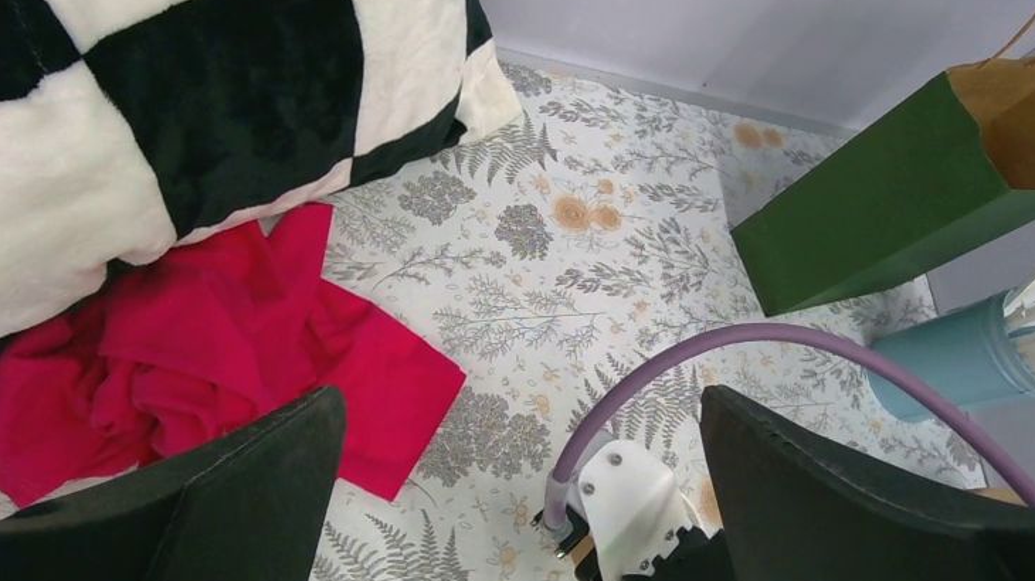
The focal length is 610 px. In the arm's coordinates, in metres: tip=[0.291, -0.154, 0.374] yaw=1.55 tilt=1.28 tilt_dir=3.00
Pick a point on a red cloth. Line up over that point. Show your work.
Red cloth: at (220, 329)
Going straight down, the gripper lands at: (361, 507)
Offset right in the picture ≈ -0.108 m
Offset up in the picture ≈ 0.098 m
Picture right, in the arm's axes = (cos(yaw), sin(yaw)) = (cos(1.55), sin(1.55)) = (0.021, 1.000)
Picture up, in the arm's axes = (-sin(yaw), cos(yaw)) = (-1.000, 0.021)
Move = offset right × picture right + offset up × picture up = -0.108 × (0.021, 1.000) + 0.098 × (-1.000, 0.021) = (-0.100, -0.106) m
New position = tip + move = (0.291, -0.154) + (-0.100, -0.106) = (0.191, -0.260) m
Distance to move = √((-0.100)² + (-0.106)²) = 0.146 m
Lined up to begin with (within 0.02 m)? 0.146 ≥ 0.02, so no
